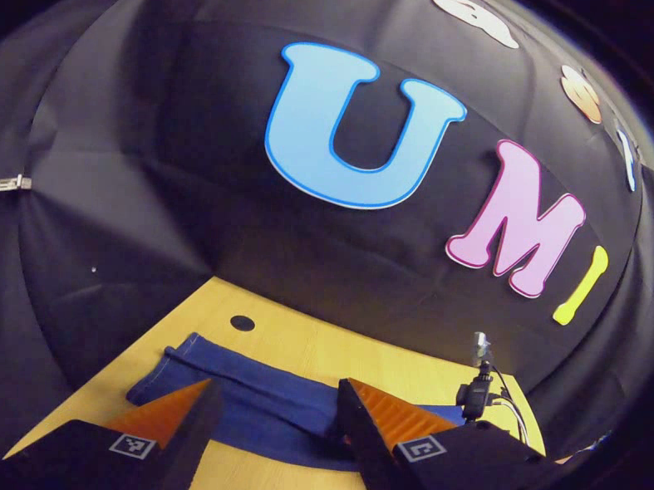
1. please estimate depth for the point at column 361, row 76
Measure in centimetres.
About 33.9cm
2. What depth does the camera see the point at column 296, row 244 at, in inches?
About 20.5in
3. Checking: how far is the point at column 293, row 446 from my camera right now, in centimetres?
About 27.7cm
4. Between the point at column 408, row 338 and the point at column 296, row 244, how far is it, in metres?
About 0.398m
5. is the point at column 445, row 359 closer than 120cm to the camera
Yes
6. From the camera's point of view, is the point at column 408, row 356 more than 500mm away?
Yes
